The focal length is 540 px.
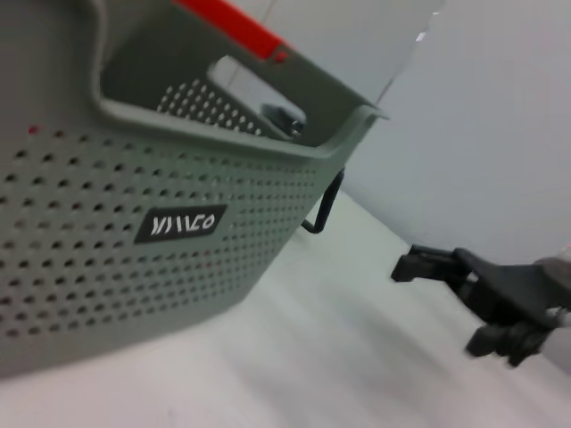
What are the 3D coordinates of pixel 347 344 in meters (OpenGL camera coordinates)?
(0.062, -0.117, -0.502)

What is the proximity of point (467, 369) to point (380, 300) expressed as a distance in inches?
4.76

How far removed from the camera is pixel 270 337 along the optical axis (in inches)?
17.30

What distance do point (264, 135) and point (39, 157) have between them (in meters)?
0.29

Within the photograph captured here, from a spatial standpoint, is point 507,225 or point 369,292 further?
point 507,225

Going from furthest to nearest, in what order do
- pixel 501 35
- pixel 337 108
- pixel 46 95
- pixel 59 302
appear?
pixel 501 35, pixel 337 108, pixel 59 302, pixel 46 95

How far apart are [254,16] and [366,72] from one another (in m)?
0.33

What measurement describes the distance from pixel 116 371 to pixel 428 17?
83.7 centimetres

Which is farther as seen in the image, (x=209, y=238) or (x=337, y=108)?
(x=337, y=108)

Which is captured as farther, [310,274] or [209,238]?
[310,274]

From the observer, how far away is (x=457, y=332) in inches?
27.44

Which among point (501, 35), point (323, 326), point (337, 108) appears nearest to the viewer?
point (337, 108)

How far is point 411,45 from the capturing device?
954 millimetres

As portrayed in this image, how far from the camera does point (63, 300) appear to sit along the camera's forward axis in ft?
0.82

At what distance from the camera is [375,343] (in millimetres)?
536

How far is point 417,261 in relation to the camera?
436 millimetres

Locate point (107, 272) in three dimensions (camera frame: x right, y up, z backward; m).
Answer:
(-0.082, -0.026, -0.259)

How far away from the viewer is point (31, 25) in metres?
0.16

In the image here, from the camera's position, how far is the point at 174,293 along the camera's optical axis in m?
0.32

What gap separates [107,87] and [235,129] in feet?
0.42

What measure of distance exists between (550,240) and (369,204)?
0.30 metres

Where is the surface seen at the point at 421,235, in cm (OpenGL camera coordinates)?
(25.1, -3.2, -96.5)

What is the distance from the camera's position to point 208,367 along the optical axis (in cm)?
36.5
